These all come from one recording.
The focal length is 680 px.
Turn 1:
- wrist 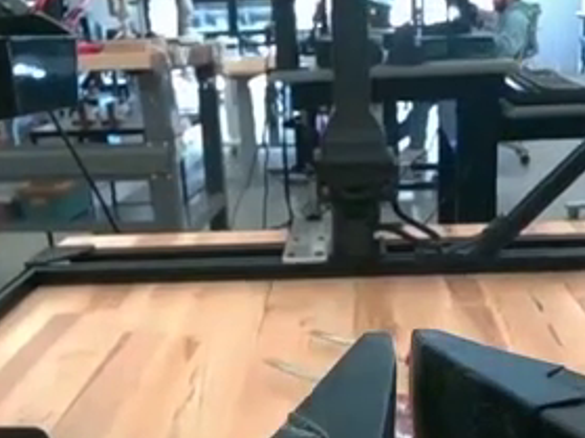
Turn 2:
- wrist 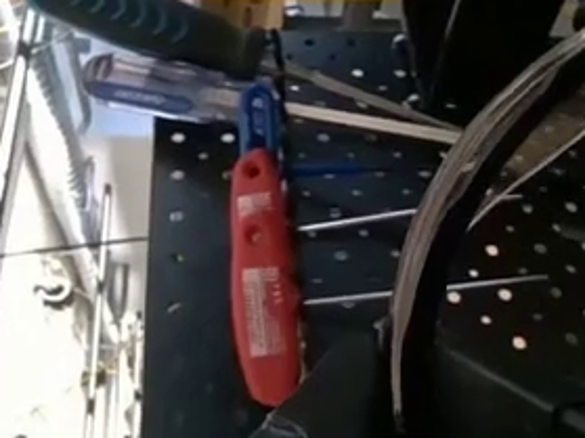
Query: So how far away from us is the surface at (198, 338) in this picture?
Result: Depth: 29.4 centimeters.
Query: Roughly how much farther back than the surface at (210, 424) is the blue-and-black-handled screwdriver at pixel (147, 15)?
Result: Around 7.9 centimeters, I think.
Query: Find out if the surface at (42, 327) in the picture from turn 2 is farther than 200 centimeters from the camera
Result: yes
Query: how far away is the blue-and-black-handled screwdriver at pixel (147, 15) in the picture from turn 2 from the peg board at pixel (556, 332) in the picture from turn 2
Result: Best guess: 24.7 centimeters.
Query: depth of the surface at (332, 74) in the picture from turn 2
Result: 38.6 centimeters or so.
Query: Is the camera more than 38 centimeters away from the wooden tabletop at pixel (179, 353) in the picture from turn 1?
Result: yes
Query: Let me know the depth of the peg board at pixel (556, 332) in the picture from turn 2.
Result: Maybe 28.5 centimeters.
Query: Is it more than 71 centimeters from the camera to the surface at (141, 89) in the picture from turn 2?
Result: no
